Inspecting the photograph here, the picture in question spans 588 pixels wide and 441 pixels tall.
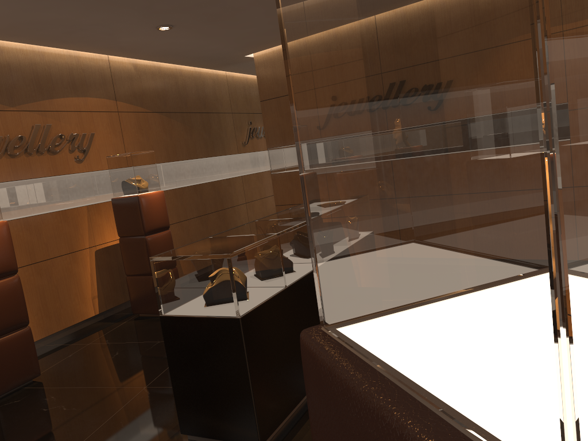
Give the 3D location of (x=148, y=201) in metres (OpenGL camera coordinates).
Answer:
(-1.74, 0.23, -6.08)

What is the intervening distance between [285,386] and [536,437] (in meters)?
3.14

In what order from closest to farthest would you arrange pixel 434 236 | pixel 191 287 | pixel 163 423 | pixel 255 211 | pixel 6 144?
pixel 434 236, pixel 191 287, pixel 163 423, pixel 6 144, pixel 255 211

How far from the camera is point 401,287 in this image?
1.48 feet

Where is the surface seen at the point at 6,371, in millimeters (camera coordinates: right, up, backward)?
(-2492, -1304, -4406)

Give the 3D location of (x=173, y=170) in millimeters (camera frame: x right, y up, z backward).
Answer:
(-1833, 757, -7759)

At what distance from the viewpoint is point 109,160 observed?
6097 mm

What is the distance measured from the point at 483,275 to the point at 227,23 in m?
6.10

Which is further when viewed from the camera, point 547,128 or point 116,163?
point 116,163

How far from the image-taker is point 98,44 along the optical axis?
19.8 feet

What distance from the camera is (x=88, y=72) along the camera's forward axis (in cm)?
644

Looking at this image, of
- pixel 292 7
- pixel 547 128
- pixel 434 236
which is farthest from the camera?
pixel 292 7

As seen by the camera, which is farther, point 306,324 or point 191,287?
point 306,324

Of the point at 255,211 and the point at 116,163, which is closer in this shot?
the point at 116,163

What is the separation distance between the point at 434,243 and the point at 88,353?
5501 millimetres

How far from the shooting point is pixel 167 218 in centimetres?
636

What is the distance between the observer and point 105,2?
463cm

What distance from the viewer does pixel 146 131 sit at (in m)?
7.29

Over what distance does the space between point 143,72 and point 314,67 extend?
291 inches

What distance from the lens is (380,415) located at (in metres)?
0.47

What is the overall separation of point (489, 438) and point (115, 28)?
5.93 meters

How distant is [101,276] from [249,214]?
3633 mm

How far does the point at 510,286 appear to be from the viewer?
0.32 meters
